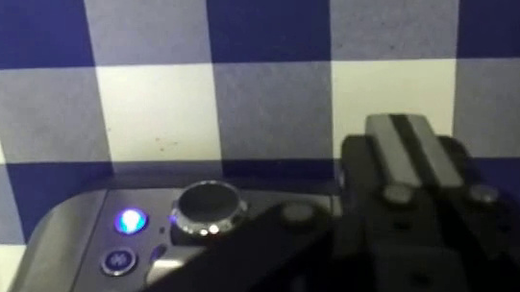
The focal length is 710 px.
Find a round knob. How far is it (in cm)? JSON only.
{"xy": [211, 207], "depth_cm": 22.0}
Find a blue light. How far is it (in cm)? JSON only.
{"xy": [131, 220], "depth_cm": 23.6}
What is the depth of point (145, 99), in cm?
26.1
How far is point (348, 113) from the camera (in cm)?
25.7
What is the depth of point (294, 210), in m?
0.119
